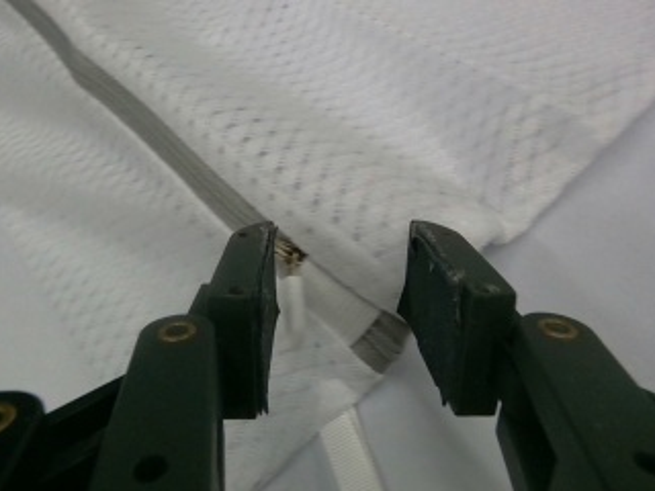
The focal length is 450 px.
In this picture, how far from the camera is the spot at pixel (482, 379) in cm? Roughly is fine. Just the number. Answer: 8
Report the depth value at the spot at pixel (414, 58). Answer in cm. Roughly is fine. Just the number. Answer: 17
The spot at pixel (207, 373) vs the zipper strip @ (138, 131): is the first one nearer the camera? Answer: Yes.
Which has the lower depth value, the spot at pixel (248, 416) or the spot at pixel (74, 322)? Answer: spot at pixel (248, 416)
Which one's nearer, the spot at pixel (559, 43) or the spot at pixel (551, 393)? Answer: spot at pixel (551, 393)
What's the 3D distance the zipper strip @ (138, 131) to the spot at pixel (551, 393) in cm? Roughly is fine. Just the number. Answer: 17
